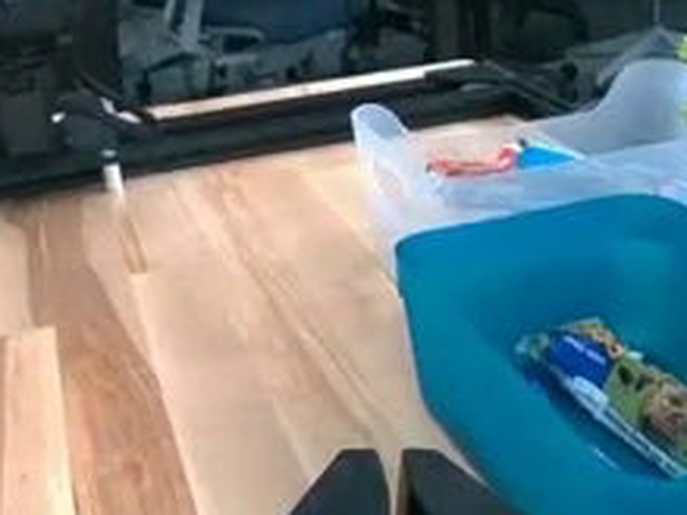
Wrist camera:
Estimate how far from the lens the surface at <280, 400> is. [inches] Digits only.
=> 17
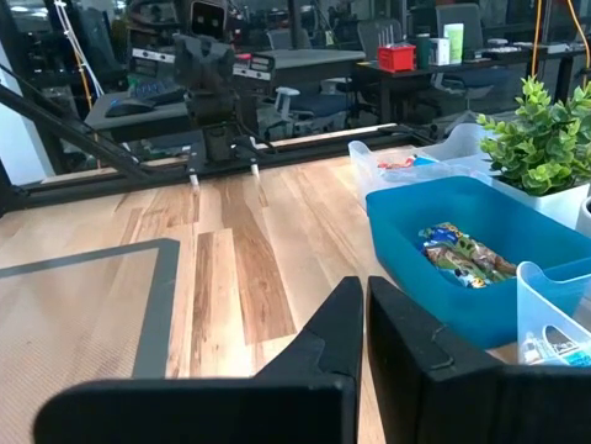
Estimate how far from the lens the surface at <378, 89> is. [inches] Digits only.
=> 101
